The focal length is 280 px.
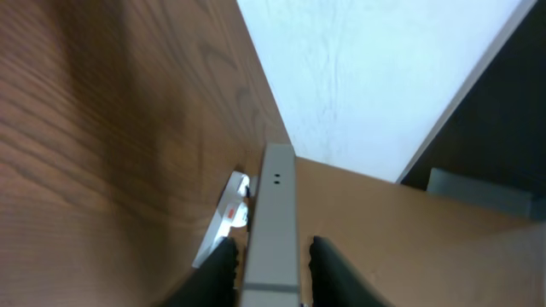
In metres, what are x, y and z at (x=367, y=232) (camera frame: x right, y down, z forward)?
(0.286, 0.244, 0.858)

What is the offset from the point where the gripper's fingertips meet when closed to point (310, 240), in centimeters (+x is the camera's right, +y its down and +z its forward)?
(11.4, 24.7, 79.8)

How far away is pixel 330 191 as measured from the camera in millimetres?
940

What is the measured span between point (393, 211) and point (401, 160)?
0.207 meters

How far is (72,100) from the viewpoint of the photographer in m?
0.242

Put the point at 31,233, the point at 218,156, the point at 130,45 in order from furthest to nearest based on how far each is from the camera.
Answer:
the point at 218,156
the point at 130,45
the point at 31,233

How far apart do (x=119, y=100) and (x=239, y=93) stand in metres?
0.260

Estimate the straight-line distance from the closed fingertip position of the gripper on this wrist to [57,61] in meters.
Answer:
0.242

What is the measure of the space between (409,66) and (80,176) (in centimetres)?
45.3

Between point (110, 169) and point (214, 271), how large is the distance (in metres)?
0.285

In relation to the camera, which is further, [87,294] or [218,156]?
[218,156]

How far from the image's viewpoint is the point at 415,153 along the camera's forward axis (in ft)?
2.228

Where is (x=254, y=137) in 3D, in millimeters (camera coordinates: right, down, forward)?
(-48, -38, 651)

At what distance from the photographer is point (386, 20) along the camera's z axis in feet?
1.187

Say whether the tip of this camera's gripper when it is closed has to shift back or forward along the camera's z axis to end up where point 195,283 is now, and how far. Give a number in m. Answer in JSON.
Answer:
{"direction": "back", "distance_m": 0.032}

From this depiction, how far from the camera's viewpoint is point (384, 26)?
371 mm

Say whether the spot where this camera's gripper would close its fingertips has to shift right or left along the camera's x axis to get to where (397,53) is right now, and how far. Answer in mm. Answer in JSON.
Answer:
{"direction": "right", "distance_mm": 182}

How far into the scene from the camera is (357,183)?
92.6cm

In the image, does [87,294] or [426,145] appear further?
[426,145]

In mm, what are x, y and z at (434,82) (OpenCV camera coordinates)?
(252, -113, 434)

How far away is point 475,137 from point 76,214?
740 millimetres

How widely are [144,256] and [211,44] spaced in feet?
1.055

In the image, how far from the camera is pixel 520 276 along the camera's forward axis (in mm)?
719

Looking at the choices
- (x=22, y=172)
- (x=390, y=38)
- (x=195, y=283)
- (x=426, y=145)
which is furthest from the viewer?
(x=426, y=145)

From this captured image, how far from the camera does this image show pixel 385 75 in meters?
0.461

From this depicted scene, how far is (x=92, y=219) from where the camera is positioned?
0.974ft

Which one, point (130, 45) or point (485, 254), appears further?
point (485, 254)
